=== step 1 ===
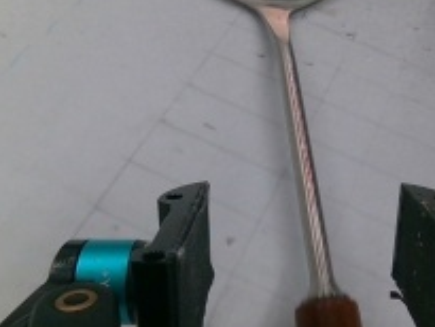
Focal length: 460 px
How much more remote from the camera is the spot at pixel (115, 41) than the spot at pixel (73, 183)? Depth difference is 3.5 cm.
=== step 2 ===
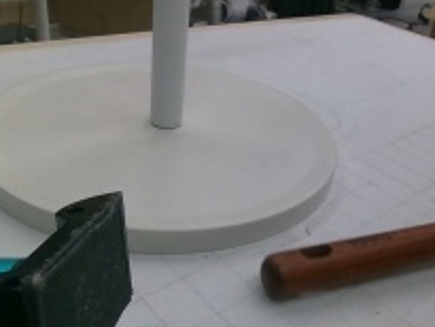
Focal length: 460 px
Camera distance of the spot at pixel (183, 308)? About 17.8 cm.
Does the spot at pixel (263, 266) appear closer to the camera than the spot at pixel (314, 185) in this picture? yep
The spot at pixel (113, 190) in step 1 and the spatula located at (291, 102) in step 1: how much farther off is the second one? About 2.4 cm.
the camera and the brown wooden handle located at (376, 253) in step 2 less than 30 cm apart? yep
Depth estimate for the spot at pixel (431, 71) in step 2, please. Somewhere near 49.0 cm.
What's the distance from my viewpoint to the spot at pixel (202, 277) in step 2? 19.3 cm from the camera.
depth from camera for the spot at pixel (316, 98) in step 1 Close to 17.8 cm.
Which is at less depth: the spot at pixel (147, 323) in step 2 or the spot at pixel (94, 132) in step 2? The spot at pixel (147, 323) in step 2 is in front.
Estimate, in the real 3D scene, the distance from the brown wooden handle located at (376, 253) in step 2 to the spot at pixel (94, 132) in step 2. Around 16.9 cm, point to point.
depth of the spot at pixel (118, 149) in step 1 It's about 16.0 cm away.
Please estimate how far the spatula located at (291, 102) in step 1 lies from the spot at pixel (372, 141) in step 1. Approximately 3.3 cm.
